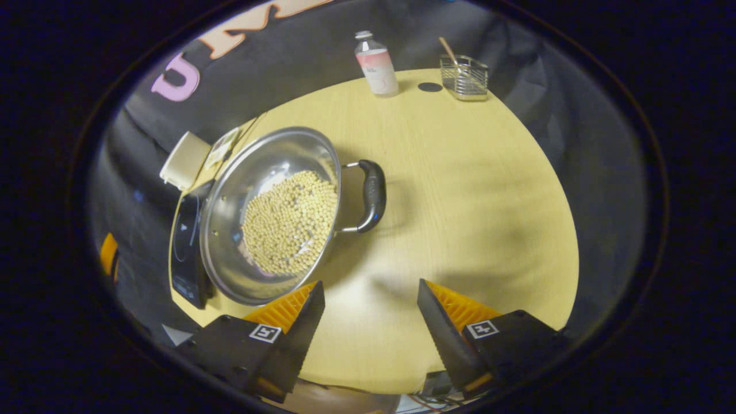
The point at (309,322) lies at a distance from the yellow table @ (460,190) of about 234 millimetres.
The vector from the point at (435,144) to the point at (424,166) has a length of 52 millimetres.
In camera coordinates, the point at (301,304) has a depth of 103 millimetres.
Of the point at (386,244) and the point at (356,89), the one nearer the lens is the point at (386,244).
